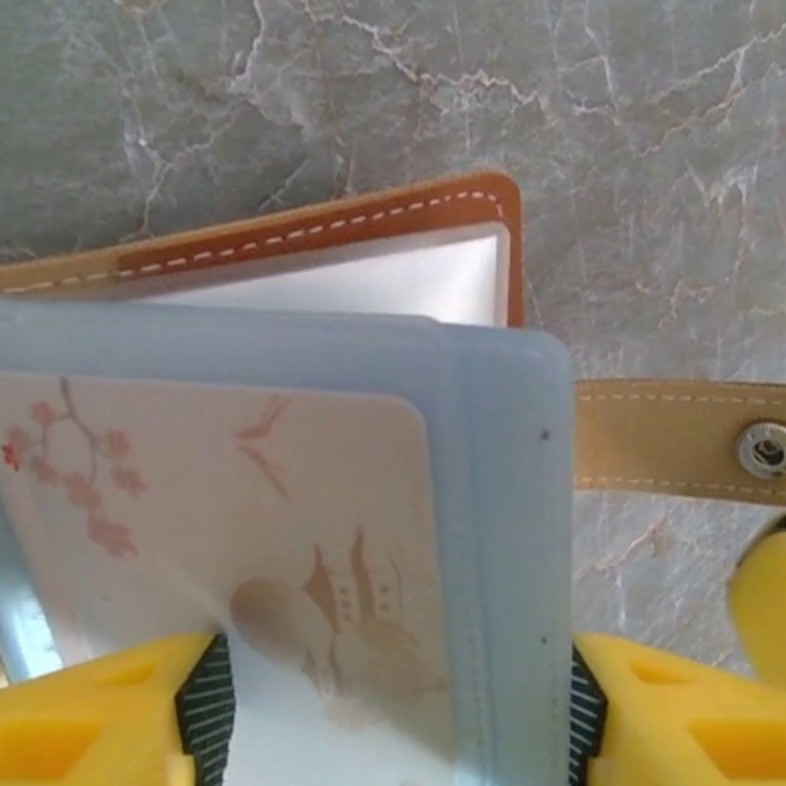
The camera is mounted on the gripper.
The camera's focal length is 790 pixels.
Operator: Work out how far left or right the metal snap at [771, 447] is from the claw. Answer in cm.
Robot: Right 5.9 cm.
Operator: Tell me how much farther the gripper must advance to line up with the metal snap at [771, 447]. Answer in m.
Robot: ~0.036 m.
